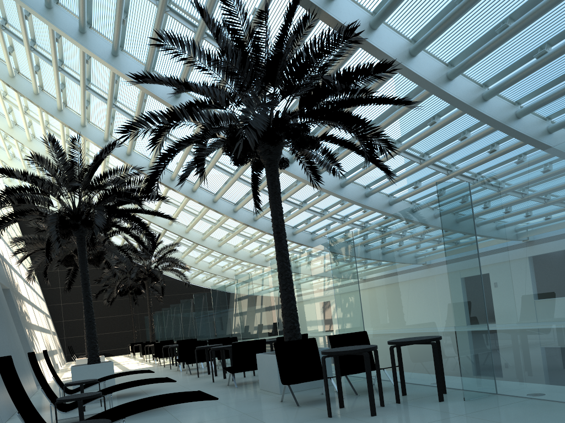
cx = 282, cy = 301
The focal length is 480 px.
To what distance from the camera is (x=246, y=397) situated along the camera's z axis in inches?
314

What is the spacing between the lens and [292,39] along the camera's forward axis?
6.67 m

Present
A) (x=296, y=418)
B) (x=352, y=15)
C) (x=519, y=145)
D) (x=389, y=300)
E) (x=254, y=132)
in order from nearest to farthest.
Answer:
(x=296, y=418) < (x=254, y=132) < (x=389, y=300) < (x=352, y=15) < (x=519, y=145)

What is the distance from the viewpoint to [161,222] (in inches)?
1004

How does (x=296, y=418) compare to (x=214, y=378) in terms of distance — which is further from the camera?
(x=214, y=378)

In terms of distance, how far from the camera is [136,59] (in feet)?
44.6

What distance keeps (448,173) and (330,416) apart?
10.3 meters

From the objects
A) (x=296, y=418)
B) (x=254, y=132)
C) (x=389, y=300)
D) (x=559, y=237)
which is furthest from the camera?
(x=389, y=300)

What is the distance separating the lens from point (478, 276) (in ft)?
19.4

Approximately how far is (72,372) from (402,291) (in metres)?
8.56

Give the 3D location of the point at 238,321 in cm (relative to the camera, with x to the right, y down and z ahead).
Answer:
(-140, 66, 1540)

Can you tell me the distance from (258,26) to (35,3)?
345 inches

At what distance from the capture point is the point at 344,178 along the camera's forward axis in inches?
623

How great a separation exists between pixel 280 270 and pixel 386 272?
1925 millimetres

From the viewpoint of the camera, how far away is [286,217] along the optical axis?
19.9m

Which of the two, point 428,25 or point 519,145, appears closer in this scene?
point 428,25

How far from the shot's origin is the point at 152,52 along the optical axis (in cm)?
1237

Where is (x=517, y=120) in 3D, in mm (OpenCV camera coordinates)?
(5092, -3901, 10409)

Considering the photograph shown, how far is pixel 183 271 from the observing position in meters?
36.1

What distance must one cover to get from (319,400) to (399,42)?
23.5 ft

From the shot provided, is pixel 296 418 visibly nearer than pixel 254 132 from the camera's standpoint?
Yes

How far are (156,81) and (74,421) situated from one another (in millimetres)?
5586

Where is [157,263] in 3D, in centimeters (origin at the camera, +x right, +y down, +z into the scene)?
(-691, -207, 2659)
